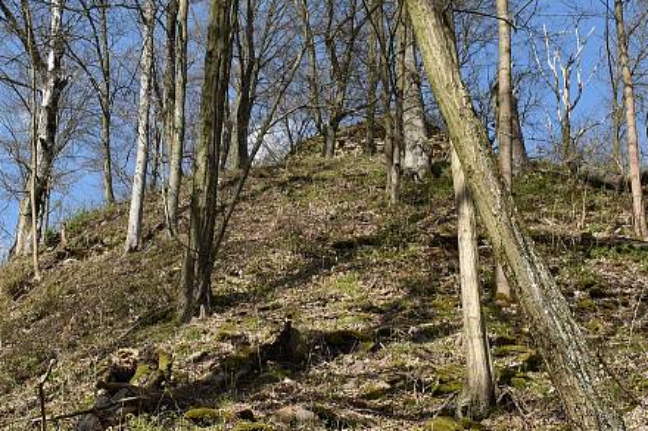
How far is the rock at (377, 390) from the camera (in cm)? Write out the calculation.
Edge pixels: (358, 394), (391, 386)
Physical size ≈ 30.1 cm
Size in the image = √((391 − 358)² + (394 − 386)²) = 34 px
Focal length ≈ 770 px
Depth = focal length × physical size ÷ size in the image = 770 × 30.1 ÷ 34 = 681.7 cm
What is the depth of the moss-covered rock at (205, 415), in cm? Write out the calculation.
Edge pixels: (184, 417), (222, 417)
Physical size ≈ 30.3 cm
Size in the image = 222 − 184 = 38 px
Depth = focal length × physical size ÷ size in the image = 770 × 30.3 ÷ 38 = 614.0 cm
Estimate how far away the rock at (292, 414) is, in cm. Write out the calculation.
Edge pixels: (271, 417), (318, 417)
Physical size ≈ 36.7 cm
Size in the image = 318 − 271 = 47 px
Depth = focal length × physical size ÷ size in the image = 770 × 36.7 ÷ 47 = 601.3 cm
